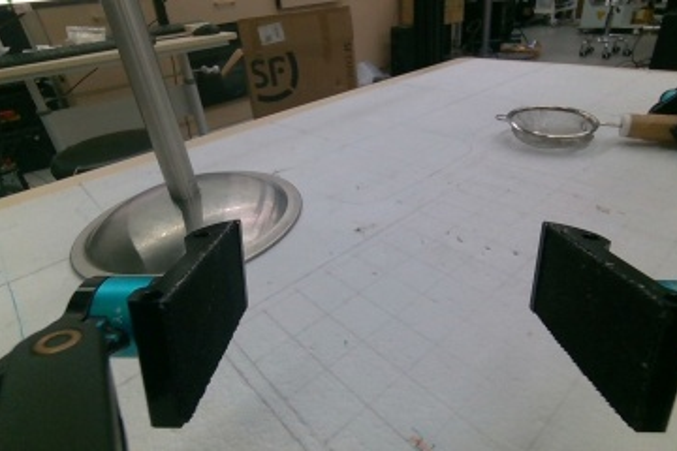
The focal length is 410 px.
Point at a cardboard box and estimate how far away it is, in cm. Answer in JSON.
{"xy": [298, 49], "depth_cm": 184.6}
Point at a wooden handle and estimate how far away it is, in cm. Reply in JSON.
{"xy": [647, 126], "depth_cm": 31.4}
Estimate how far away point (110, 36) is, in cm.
158.1
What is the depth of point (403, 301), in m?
0.19
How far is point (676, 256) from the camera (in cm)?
20.2
